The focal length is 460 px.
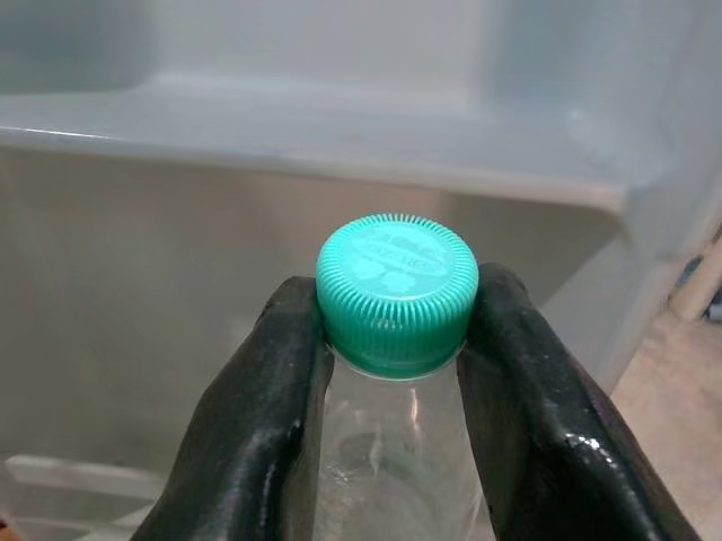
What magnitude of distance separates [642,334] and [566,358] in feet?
0.450

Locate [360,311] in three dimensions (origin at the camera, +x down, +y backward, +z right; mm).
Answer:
(8, -77, 0)

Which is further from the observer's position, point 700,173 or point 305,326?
point 700,173

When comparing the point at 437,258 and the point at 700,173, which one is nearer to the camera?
the point at 437,258

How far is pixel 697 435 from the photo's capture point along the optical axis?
84.6 cm

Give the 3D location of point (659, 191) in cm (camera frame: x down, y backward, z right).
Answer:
(-2.4, -15.0, 9.8)

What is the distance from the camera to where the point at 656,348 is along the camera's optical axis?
1.026m

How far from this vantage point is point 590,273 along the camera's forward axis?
18.2 cm

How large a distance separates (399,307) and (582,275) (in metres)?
0.137

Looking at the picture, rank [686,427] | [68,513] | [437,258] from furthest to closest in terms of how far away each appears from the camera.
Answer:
1. [686,427]
2. [68,513]
3. [437,258]

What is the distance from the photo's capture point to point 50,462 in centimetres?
29.7

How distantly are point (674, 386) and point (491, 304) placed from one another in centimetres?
108.4

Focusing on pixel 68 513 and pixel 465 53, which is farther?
pixel 68 513

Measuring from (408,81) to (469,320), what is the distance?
140 mm

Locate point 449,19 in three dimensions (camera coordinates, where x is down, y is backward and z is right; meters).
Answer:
(-0.095, -0.177, 0.034)

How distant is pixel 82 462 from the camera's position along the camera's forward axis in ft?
0.995

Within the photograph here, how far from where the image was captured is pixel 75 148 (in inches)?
6.72

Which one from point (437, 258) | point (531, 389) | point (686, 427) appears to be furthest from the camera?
point (686, 427)

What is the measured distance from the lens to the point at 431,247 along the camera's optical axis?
0.285 ft

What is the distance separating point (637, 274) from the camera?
0.535ft

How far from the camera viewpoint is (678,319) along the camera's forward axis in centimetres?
112.0
